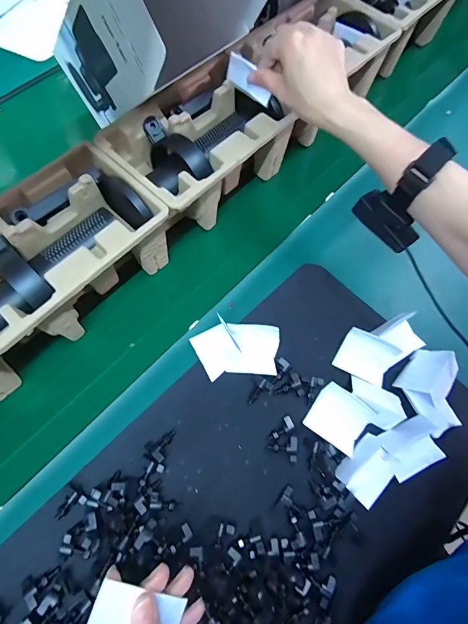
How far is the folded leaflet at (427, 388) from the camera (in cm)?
39.3
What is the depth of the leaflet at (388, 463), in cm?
37.2
